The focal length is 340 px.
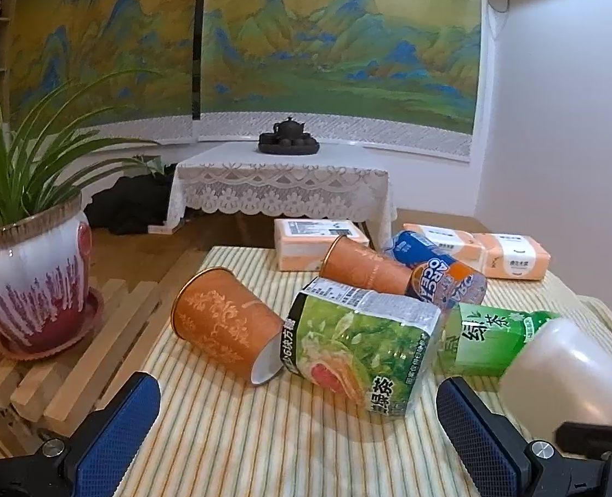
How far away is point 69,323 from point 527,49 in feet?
6.27

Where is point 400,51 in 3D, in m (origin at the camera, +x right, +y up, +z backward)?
(0.497, 1.046, -1.519)

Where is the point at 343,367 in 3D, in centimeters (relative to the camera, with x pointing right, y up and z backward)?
(2.5, -7.7, -21.0)

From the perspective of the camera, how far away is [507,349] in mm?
241

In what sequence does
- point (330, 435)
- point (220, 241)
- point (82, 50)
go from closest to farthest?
point (330, 435) → point (220, 241) → point (82, 50)

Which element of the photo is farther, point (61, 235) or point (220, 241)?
point (220, 241)

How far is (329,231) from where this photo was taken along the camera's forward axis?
45.0cm

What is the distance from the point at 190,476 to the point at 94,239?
1.43m

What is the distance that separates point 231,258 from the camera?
0.47 m

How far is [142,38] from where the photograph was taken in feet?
4.78

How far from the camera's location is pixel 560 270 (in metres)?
1.07

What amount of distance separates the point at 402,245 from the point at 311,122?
57.76 inches

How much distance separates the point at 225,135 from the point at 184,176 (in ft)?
2.34

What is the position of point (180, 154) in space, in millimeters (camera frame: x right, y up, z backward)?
(-690, 532, -1741)

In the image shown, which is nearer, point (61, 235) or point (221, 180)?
point (61, 235)

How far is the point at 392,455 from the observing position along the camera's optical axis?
0.20 meters

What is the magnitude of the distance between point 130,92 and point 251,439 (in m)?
1.96

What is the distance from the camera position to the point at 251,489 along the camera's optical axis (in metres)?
0.17

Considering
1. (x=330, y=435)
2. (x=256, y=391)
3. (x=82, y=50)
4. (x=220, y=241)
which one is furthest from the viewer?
(x=82, y=50)

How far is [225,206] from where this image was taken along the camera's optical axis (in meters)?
1.15

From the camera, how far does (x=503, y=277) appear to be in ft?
1.46

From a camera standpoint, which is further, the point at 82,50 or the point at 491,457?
the point at 82,50

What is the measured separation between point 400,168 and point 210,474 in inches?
71.59
